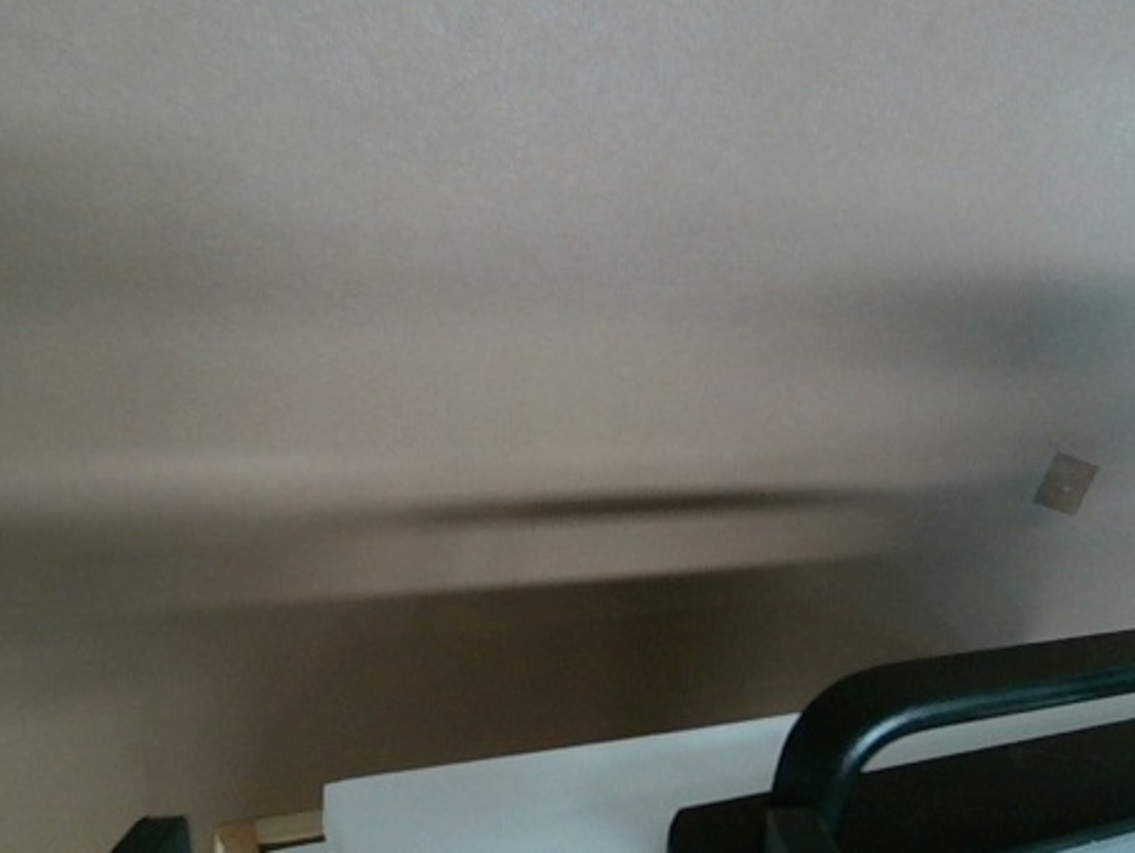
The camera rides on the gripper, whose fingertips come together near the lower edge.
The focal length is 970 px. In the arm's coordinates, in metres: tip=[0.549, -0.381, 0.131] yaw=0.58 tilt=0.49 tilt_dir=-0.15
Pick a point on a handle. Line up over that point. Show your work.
Handle: at (868, 709)
Where the gripper would land: (329, 504)
Gap right in the image ≈ 0.069 m
Gap up in the image ≈ 0.012 m (as if seen from straight overhead; perspective puts the point's pixel below the landing spot)
Image right, in the arm's axes = (cos(yaw), sin(yaw)) = (cos(0.58), sin(0.58)) = (0.836, 0.548)
Image up, in the arm's axes = (-sin(yaw), cos(yaw)) = (-0.548, 0.836)
Move = gap right × image right + gap up × image up = 0.069 × (0.836, 0.548) + 0.012 × (-0.548, 0.836) = (0.051, 0.048) m
Target = tip + move = (0.549, -0.381) + (0.051, 0.048) = (0.600, -0.333) m
Distance to move = √(0.051² + 0.048²) = 0.070 m
Lined up to begin with (within 0.02 m)? 0.070 ≥ 0.02, so no
